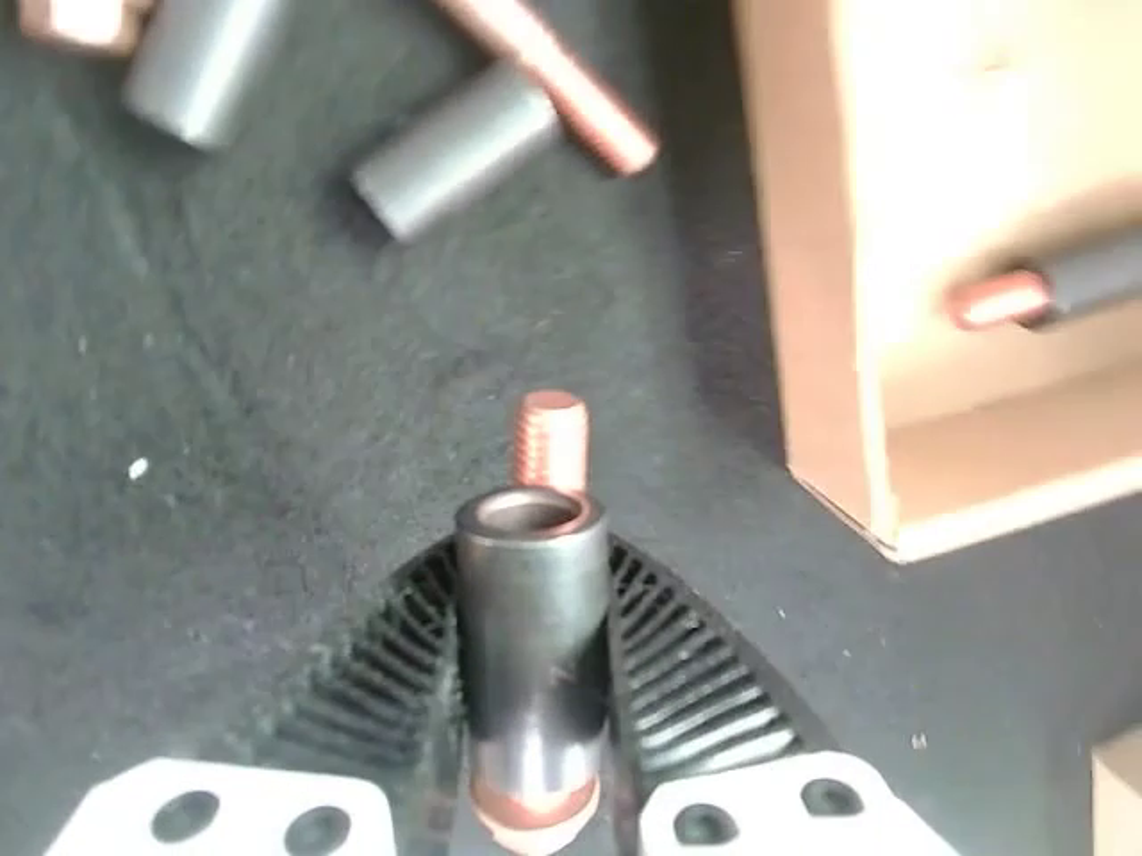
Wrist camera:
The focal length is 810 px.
### Planning a pinch grasp on the held sleeve: how wide is it? Report lengths in inches.
0.7

